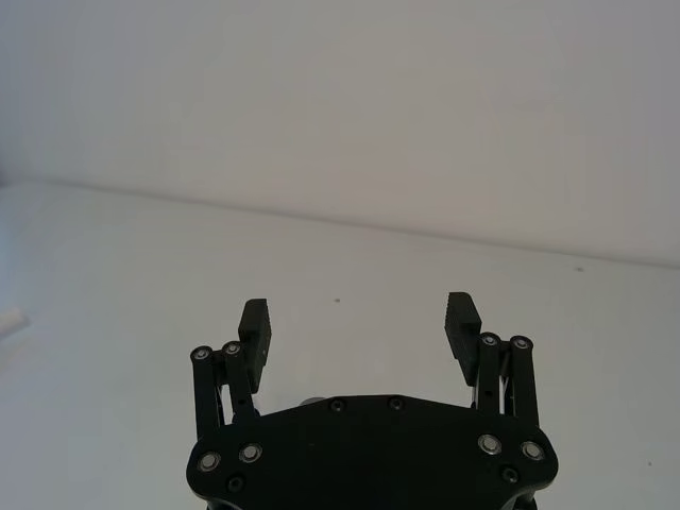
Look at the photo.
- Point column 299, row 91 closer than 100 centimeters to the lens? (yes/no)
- Yes.
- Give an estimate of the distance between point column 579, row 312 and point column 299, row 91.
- 38.5 centimeters.
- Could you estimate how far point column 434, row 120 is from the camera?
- 45.7 centimeters.
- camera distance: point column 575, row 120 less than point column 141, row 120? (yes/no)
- Yes.
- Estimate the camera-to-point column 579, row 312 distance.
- 43.0 centimeters.
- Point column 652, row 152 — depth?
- 42.9 centimeters.
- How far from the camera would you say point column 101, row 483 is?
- 27.0 centimeters.
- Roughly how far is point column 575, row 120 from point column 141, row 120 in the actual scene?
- 51.4 centimeters.
